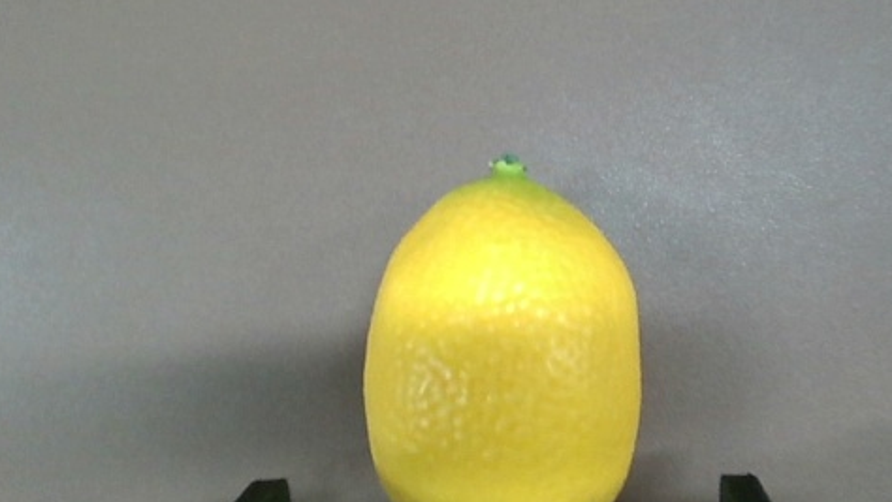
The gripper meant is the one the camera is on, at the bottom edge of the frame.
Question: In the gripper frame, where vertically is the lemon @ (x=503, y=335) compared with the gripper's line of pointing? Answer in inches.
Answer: up 1.6

